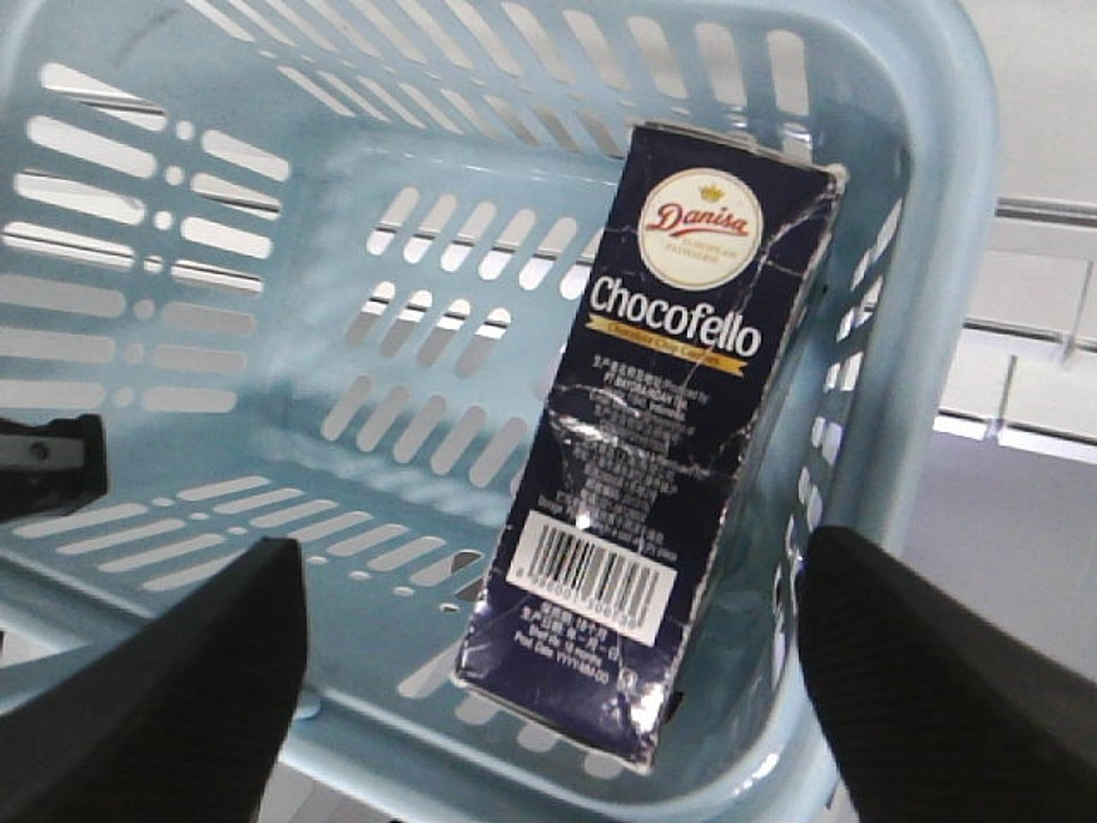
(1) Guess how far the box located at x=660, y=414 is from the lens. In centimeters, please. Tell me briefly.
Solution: The camera is separated from the box located at x=660, y=414 by 16.6cm.
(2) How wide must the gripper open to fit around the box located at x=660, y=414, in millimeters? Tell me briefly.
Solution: For the box located at x=660, y=414, the width is 41mm.
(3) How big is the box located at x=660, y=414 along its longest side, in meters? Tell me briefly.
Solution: In the real world, the longest dimension of the box located at x=660, y=414 is about 0.119m.
